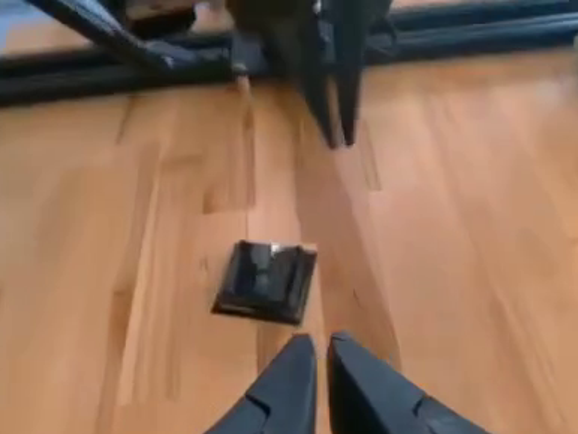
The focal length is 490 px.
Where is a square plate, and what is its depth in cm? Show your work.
Position in the image: (267, 280)
Edges: (223, 274), (309, 287)
Size in the image = √((309 - 223)² + (287 - 274)²) = 87 px
Real size ≈ 6.2 cm
Depth = focal length × real size / size in the image = 490 × 6.2 / 87 = 34.9 cm
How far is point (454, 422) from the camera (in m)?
0.066
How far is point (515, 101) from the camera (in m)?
0.437
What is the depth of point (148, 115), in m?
0.478
